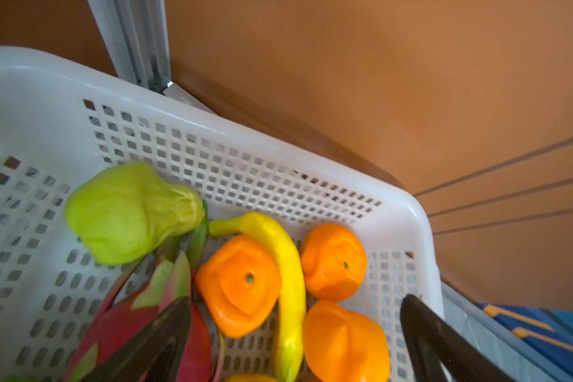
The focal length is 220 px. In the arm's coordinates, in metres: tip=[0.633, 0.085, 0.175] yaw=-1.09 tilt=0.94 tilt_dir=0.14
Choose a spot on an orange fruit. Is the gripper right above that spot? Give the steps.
Orange fruit: at (333, 257)
Going straight down, the gripper lands at: (243, 297)
Error right in the picture ≈ 0.085 m
Error up in the picture ≈ 0.031 m
Picture right, in the arm's axes = (cos(yaw), sin(yaw)) = (cos(-1.09), sin(-1.09)) = (0.462, -0.887)
Picture up, in the arm's axes = (-sin(yaw), cos(yaw)) = (0.887, 0.462)
Move = error right × picture right + error up × picture up = 0.085 × (0.462, -0.887) + 0.031 × (0.887, 0.462) = (0.067, -0.061) m
New position = tip + move = (0.633, 0.085) + (0.067, -0.061) = (0.700, 0.024) m
Length of the move = √(0.067² + (-0.061)²) = 0.091 m
Lined up (within 0.02 m)? 0.091 ≥ 0.02, so no
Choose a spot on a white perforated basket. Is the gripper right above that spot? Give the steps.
White perforated basket: at (76, 122)
Going straight down, the gripper lands at: (243, 297)
Error right in the picture ≈ -0.135 m
Error up in the picture ≈ 0.112 m
Picture right, in the arm's axes = (cos(yaw), sin(yaw)) = (cos(-1.09), sin(-1.09)) = (0.462, -0.887)
Picture up, in the arm's axes = (-sin(yaw), cos(yaw)) = (0.887, 0.462)
Move = error right × picture right + error up × picture up = -0.135 × (0.462, -0.887) + 0.112 × (0.887, 0.462) = (0.037, 0.171) m
New position = tip + move = (0.633, 0.085) + (0.037, 0.171) = (0.670, 0.256) m
Length of the move = √(0.037² + 0.171²) = 0.175 m
Lined up (within 0.02 m)? 0.175 ≥ 0.02, so no
